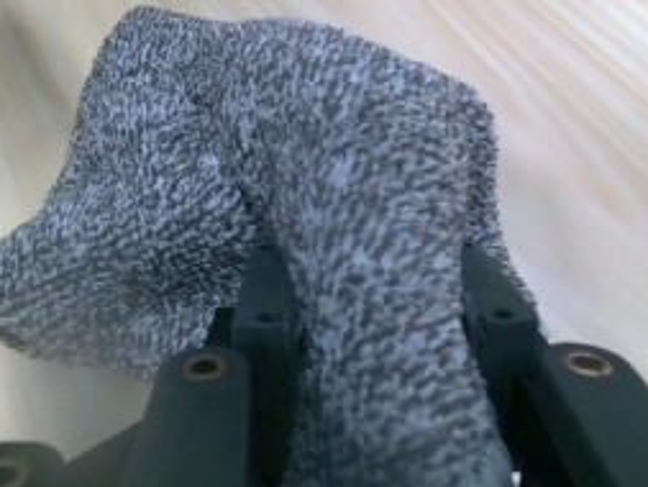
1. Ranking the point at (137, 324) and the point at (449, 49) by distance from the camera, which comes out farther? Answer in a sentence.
The point at (449, 49) is the farther one.
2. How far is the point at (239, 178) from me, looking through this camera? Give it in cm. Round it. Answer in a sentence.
It's 9 cm away.
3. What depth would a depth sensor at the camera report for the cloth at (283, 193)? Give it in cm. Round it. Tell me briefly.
About 8 cm.
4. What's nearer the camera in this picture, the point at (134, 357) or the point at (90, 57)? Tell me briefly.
Going with the point at (134, 357).
